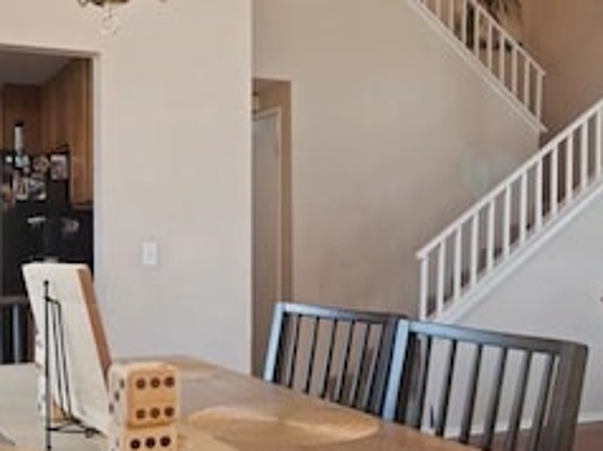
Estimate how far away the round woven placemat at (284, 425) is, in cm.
173.5
